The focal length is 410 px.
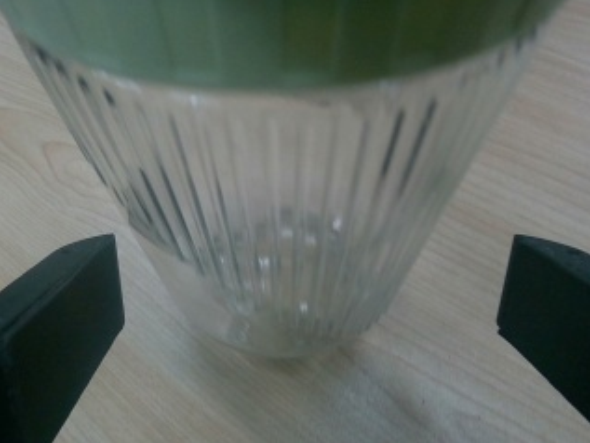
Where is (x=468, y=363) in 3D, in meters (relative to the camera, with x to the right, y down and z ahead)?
(0.060, 0.050, 0.144)

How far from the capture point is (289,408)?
135mm

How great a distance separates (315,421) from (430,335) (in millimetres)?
52

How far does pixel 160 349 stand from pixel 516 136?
0.621ft

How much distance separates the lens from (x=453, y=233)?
0.569 ft

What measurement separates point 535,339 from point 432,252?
0.086 m

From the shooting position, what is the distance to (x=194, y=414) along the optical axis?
0.439 ft

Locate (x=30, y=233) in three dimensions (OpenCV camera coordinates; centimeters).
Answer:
(-11.7, 0.5, 17.1)

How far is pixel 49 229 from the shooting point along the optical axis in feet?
0.565

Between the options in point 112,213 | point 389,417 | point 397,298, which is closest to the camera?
point 389,417

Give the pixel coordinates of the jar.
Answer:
(274, 185)

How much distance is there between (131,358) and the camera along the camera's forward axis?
143mm

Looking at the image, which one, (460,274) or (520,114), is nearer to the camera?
(460,274)

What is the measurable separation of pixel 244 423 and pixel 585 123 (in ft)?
0.696

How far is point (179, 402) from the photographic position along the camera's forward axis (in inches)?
5.32

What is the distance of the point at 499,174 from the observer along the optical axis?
0.626 ft

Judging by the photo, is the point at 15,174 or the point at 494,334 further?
the point at 15,174

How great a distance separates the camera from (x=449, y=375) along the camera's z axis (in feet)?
0.466
